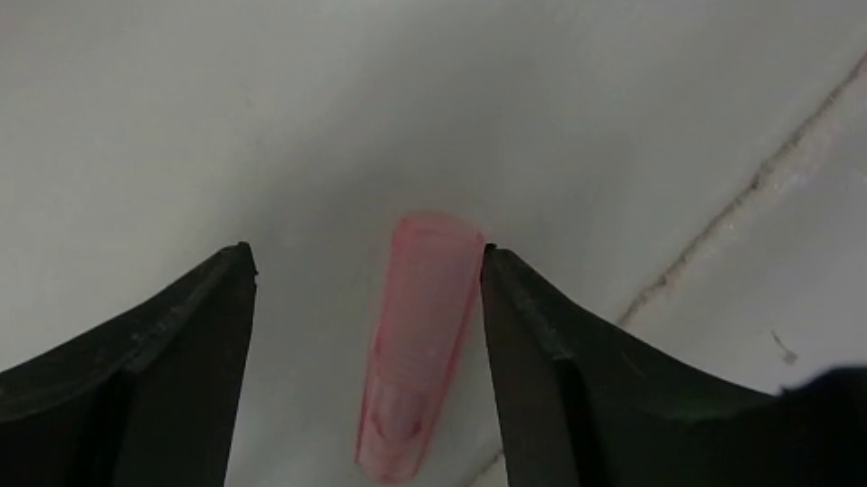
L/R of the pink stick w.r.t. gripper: Right.
